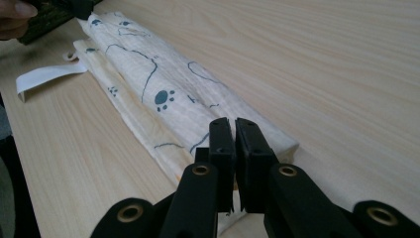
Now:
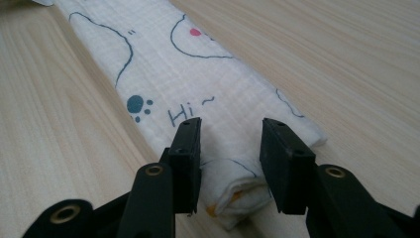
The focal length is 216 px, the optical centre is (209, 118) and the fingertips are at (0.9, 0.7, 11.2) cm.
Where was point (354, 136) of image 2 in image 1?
[319, 151]
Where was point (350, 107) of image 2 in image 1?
[316, 126]
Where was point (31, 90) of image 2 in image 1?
[73, 143]
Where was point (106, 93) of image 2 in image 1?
[125, 139]
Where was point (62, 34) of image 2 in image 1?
[92, 95]
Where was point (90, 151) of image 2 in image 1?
[116, 185]
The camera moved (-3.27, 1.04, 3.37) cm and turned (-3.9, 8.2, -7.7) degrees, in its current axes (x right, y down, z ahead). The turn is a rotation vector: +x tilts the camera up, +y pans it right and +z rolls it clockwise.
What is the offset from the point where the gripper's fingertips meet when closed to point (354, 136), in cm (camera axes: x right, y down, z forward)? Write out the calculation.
In image 1: (319, 151)
Lens distortion: small
With the camera's turn undone = (319, 151) rotated by (3.9, -8.2, 7.7) degrees = (278, 146)
Disparity in x = 278 - 354 = -76 px
Pixels from centre = 278 - 209 = 69 px
Depth = (focal length · move right - pixels from centre · move ahead) / disparity = (216 · (-3.27) - 69 · 3.37) / (-76) = (-706.32 - 232.53) / (-76) = -938.85 / (-76) = 12.4 cm
Right of the camera = (x - centre x) · depth / focal length = (354 - 209) · 12.4 / 216 = 8.3 cm
Down from the camera = (y - centre y) · depth / focal length = (136 - 118) · 12.4 / 216 = 1.0 cm
Offset = (right, down, depth) - fingertips = (8.3, 1.0, 12.4) - (0.9, 0.7, 11.2) = (7.4, 0.3, 1.2) cm
Would closing now pinch that exact spot? no
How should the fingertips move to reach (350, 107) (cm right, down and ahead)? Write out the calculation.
In image 1: (316, 126)
Lens distortion: small
With the camera's turn undone = (316, 126) rotated by (3.9, -8.2, 7.7) degrees = (279, 123)
Disparity in x = 279 - 350 = -71 px
Pixels from centre = 279 - 209 = 70 px
Depth = (focal length · move right - pixels from centre · move ahead) / disparity = (216 · (-3.27) - 70 · 3.37) / (-71) = (-706.32 - 235.9) / (-71) = -942.22 / (-71) = 13.3 cm
Right of the camera = (x - centre x) · depth / focal length = (350 - 209) · 13.3 / 216 = 8.7 cm
Down from the camera = (y - centre y) · depth / focal length = (107 - 118) · 13.3 / 216 = -0.7 cm
Offset = (right, down, depth) - fingertips = (8.7, -0.7, 13.3) - (0.9, 0.7, 11.2) = (7.8, -1.4, 2.1) cm
Would closing now pinch that exact spot? no
